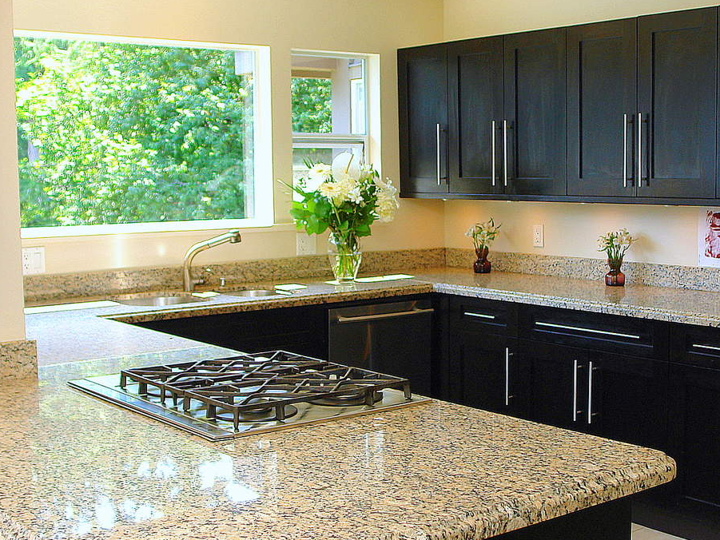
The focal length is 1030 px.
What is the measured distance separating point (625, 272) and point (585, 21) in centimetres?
119

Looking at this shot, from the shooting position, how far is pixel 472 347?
15.2 ft

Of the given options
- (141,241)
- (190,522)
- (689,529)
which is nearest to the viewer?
(190,522)

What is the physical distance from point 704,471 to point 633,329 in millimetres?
593

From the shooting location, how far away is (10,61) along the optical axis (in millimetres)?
2585

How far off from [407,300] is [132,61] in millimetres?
1624

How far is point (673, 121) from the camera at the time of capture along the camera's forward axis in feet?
13.3

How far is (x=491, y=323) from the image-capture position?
453 cm

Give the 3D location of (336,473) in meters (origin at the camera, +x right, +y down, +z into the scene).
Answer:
(-0.04, 0.35, 1.76)

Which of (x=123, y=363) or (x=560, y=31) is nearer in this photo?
(x=123, y=363)

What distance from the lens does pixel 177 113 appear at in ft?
15.8

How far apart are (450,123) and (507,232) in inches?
26.1

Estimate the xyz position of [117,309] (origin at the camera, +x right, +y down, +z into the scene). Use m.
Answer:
(-0.93, 0.15, 4.06)

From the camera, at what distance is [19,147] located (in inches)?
174

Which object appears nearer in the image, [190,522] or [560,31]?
[190,522]

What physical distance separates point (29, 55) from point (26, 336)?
1.86 metres

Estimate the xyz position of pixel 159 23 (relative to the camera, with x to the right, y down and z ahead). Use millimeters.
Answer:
(-879, -1086, 4631)

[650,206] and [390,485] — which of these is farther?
[650,206]

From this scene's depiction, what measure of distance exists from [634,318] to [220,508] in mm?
2679

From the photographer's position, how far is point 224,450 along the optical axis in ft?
6.31

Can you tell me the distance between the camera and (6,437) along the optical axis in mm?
2058

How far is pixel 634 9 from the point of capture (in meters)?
4.62

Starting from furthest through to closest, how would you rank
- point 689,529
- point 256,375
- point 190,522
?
point 689,529
point 256,375
point 190,522
